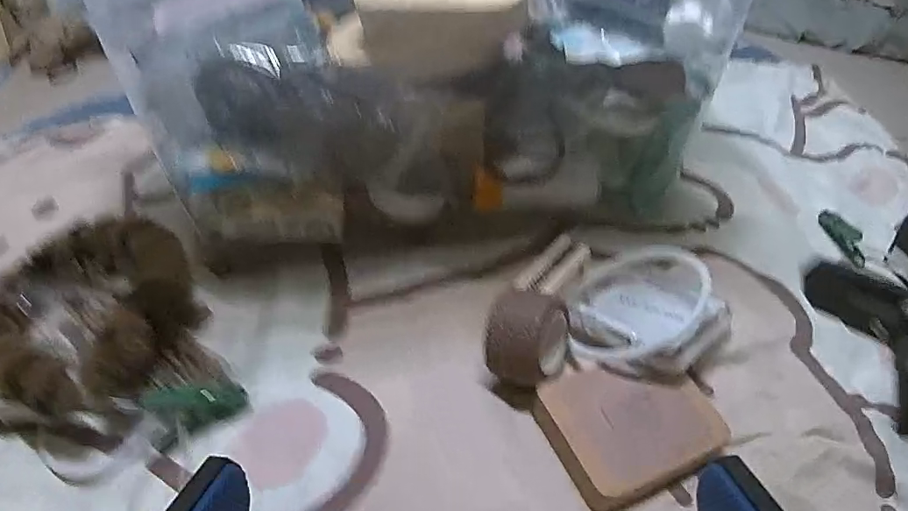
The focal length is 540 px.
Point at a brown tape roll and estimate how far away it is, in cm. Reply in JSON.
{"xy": [528, 330], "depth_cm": 22.6}
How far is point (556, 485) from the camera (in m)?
0.214
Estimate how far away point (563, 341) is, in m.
0.250
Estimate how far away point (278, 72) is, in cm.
22.9
